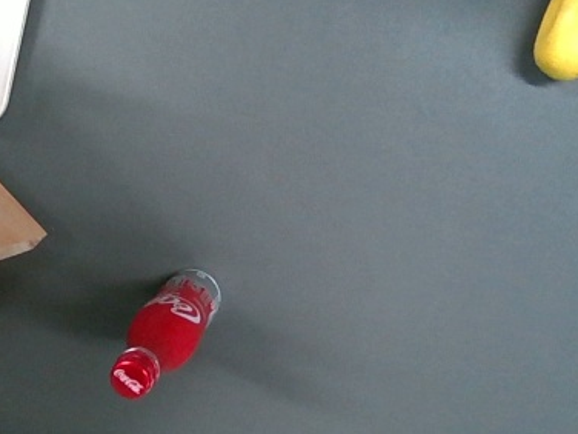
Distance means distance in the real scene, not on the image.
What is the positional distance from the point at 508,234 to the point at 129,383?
34.5cm

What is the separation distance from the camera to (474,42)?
50.6 centimetres

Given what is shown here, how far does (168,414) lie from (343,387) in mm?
175

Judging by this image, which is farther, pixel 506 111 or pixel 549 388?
pixel 549 388

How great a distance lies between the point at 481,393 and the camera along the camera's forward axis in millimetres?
553

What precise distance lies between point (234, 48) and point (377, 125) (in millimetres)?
137

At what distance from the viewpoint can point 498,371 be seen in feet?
1.801

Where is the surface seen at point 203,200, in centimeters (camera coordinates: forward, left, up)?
(53.2, 7.8, 1.4)

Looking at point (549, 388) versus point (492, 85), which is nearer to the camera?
point (492, 85)

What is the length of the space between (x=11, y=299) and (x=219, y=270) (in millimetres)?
210

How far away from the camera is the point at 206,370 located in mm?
558

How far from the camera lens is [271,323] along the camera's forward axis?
0.548 metres

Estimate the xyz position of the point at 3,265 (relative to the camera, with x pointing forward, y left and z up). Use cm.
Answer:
(54.7, 27.7, -4.6)

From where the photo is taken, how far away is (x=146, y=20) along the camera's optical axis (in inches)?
20.03

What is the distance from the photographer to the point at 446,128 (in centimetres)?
51.7

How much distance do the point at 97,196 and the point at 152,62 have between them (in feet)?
0.425

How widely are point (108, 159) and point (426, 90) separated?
0.281 metres

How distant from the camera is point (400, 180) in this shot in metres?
0.525

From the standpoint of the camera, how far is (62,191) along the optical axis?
1.750 feet

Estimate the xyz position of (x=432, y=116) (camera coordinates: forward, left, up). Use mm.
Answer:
(516, -118, 83)

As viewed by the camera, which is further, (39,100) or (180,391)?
(180,391)
